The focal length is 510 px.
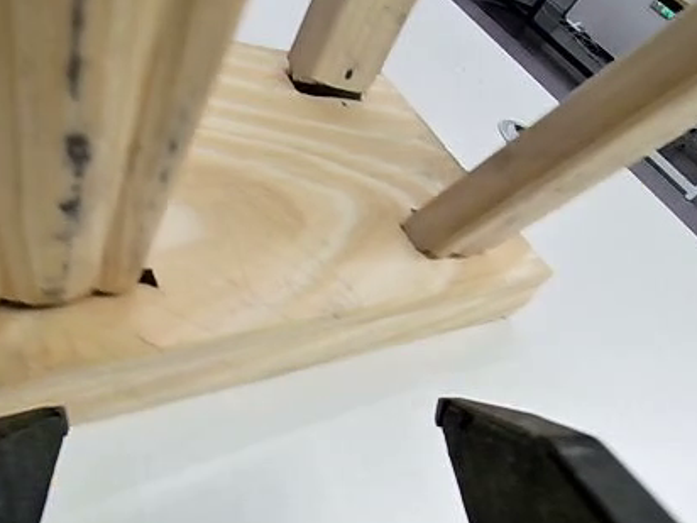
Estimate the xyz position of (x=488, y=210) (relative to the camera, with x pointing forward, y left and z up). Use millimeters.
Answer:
(182, -44, 15)

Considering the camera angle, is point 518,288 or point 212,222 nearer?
point 212,222

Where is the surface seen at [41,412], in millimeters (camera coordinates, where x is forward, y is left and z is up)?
(81, 54, -26)

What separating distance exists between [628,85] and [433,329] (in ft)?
0.301

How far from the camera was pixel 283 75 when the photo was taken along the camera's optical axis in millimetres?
231

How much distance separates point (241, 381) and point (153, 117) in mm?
86

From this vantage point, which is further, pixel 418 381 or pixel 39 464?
pixel 418 381

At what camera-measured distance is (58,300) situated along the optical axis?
10.7 centimetres

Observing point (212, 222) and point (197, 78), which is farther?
point (212, 222)

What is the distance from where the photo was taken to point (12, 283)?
0.324 ft

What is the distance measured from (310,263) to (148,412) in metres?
0.067

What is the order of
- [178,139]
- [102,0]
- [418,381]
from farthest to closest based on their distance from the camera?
[418,381], [178,139], [102,0]

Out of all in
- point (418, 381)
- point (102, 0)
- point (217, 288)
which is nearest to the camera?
point (102, 0)

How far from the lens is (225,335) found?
128mm

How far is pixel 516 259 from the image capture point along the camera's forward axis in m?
0.221

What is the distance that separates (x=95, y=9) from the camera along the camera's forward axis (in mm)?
67

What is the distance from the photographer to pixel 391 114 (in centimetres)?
25.3

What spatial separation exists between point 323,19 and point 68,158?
0.153 metres

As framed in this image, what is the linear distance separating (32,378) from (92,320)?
19 millimetres

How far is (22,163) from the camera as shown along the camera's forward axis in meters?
0.080

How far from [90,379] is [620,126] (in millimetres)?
153

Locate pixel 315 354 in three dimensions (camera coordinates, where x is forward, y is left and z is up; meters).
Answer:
(0.163, 0.010, -0.030)

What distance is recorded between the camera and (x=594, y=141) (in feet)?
0.539
